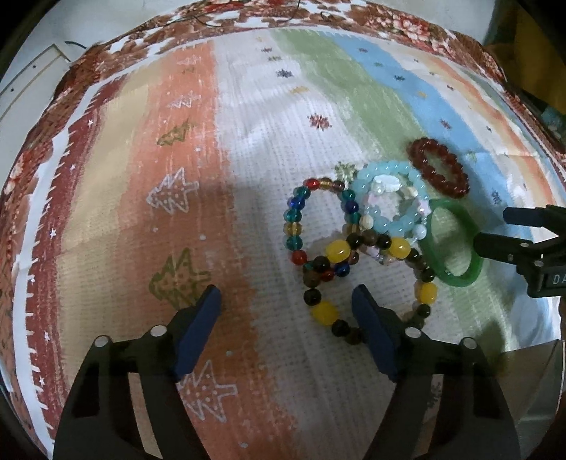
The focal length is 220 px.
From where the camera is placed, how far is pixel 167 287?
0.383ft

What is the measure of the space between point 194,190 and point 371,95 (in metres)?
0.228

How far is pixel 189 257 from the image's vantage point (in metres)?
0.126

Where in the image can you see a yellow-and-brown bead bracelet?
(334, 253)

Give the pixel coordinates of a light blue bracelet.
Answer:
(387, 173)

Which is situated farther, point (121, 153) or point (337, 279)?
point (121, 153)

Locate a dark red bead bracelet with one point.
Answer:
(420, 149)

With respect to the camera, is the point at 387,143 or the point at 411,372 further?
the point at 387,143

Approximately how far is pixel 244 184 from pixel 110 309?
134 millimetres

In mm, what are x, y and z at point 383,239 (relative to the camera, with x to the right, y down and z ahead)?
(58, 3, 121)

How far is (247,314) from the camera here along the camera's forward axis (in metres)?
0.114

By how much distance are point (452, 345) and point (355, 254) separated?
8.0 cm

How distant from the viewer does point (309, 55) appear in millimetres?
254

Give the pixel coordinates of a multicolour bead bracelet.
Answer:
(293, 220)

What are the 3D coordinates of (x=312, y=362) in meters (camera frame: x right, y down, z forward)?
(0.014, 0.070, 0.104)

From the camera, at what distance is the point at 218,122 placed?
0.176 meters

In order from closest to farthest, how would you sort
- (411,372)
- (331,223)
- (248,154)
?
(411,372) → (331,223) → (248,154)

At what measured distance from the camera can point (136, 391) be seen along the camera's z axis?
0.277 ft

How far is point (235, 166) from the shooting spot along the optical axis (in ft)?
0.507

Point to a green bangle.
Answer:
[470,268]

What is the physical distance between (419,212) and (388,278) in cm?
5.4

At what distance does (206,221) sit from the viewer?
0.136 m
